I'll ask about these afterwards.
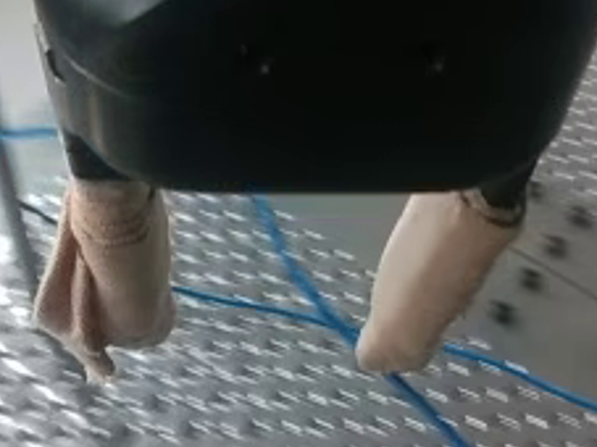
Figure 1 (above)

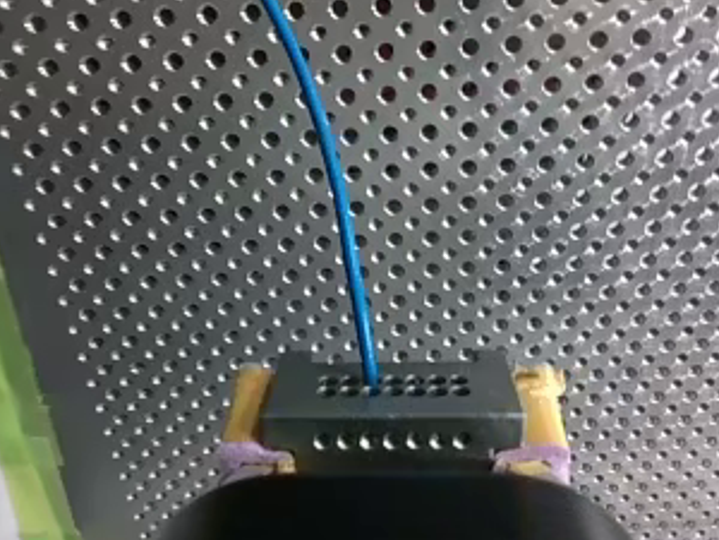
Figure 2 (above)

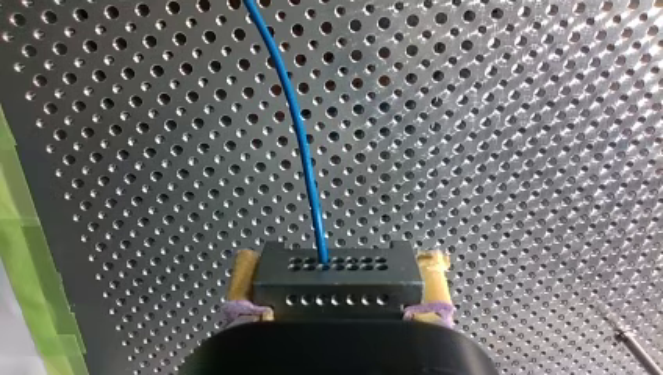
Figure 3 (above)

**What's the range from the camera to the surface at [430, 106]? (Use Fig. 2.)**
36.2 cm

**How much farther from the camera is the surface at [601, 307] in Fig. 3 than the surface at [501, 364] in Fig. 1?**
9.7 cm

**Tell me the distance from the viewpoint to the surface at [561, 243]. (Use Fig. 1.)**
45.2 cm

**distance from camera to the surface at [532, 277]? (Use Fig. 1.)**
43.4 cm

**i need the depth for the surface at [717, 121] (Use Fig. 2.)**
36.2 cm

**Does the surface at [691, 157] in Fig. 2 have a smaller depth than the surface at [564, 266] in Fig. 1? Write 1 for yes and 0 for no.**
1

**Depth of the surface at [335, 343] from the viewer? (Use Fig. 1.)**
38.9 cm

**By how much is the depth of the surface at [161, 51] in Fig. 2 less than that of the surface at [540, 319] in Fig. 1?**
6.6 cm

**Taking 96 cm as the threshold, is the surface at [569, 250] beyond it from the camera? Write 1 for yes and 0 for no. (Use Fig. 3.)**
0

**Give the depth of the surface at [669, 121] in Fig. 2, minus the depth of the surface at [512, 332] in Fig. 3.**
-13.3 cm

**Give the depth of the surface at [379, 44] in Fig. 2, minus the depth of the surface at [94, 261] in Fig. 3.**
-5.5 cm

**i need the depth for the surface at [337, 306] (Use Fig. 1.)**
40.4 cm

